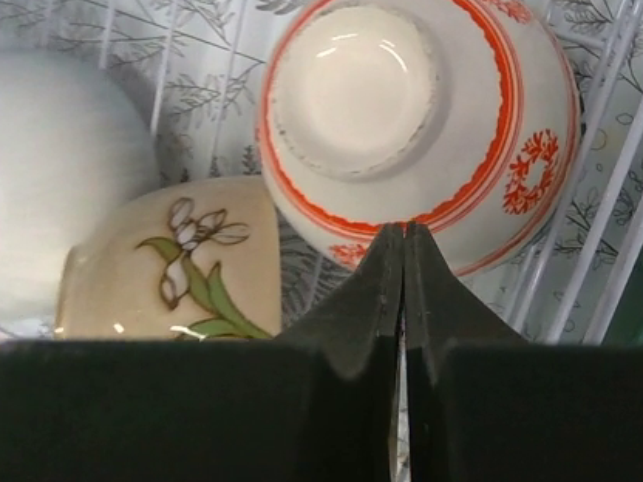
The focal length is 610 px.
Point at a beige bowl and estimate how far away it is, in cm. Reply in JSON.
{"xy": [181, 264], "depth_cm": 18.4}
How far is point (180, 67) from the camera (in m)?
0.29
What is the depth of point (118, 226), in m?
0.20
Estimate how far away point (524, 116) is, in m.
0.17
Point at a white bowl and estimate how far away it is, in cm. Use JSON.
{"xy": [33, 145], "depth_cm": 22.1}
